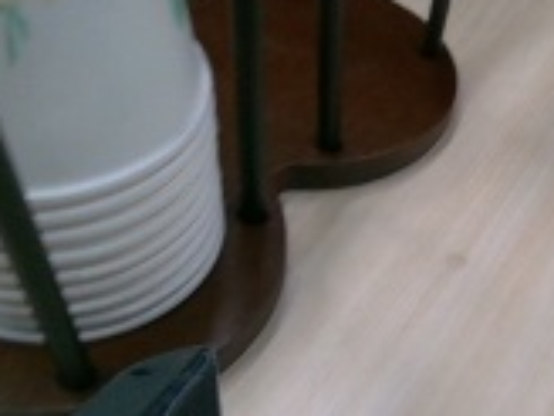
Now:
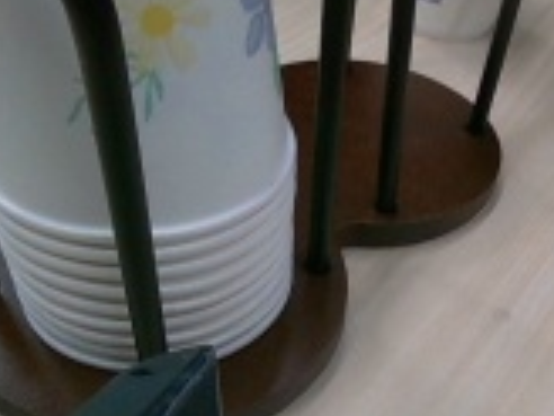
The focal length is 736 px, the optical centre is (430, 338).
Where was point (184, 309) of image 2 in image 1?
[97, 274]
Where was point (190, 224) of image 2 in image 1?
[91, 181]
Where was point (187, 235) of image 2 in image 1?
[90, 193]
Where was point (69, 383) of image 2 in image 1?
out of view
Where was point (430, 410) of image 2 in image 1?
[379, 370]
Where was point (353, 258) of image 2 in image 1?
[293, 203]
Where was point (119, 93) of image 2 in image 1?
out of view
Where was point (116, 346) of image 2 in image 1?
[24, 317]
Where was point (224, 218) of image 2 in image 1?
[126, 173]
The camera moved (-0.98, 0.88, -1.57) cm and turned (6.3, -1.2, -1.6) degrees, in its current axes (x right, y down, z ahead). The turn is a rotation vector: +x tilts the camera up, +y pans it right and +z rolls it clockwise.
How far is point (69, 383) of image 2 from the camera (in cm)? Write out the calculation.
Same point in image 1: out of view, so can't triangulate
Estimated depth: about 18.0 cm
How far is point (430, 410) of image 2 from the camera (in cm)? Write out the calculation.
Same point in image 1: (379, 370)
Lens distortion: small
Without the rotation = (379, 370) rotated by (-6.3, 1.2, 1.6) degrees = (392, 450)
Shift in y = 450 - 410 = 40 px
Pixels from centre = 450 - 338 = 112 px
Depth = (focal length * move down - pixels from centre * move ahead) / shift = (736 * 0.88 - 112 * (-1.57)) / 40 = (647.68 - (-175.84)) / 40 = 823.52 / 40 = 20.6 cm
